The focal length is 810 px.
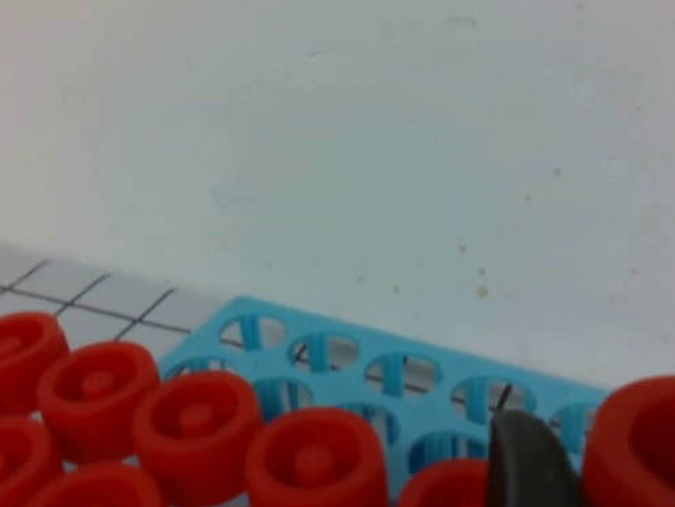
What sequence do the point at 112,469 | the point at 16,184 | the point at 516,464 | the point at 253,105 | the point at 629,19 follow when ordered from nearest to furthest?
the point at 516,464, the point at 112,469, the point at 629,19, the point at 253,105, the point at 16,184

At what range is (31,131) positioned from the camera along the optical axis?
0.472 metres

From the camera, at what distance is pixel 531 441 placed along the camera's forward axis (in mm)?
102

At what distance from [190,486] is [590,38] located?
224 mm

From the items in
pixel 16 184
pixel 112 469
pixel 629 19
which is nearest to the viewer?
pixel 112 469

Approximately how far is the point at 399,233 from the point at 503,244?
0.161 ft

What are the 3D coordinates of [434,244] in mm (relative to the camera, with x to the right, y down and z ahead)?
(45, -4, 379)

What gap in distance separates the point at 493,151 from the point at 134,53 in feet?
0.624

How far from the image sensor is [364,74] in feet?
1.171

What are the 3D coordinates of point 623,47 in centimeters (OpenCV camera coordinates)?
(10.5, -7.6, 30.6)

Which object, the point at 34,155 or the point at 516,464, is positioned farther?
the point at 34,155

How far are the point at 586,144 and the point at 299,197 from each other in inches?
5.50

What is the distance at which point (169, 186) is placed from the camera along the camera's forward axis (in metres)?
0.441

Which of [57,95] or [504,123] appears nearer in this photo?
[504,123]

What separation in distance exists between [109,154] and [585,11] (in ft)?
0.867

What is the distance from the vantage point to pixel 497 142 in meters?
0.344

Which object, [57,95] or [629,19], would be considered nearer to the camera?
[629,19]

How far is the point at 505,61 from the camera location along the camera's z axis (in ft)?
1.073

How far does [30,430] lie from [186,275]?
0.280 metres

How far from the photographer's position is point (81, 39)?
42.2 cm

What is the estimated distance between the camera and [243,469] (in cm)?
18.3

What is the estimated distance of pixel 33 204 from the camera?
0.501 meters

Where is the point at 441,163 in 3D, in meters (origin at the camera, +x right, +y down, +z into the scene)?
(0.046, -0.039, 0.359)
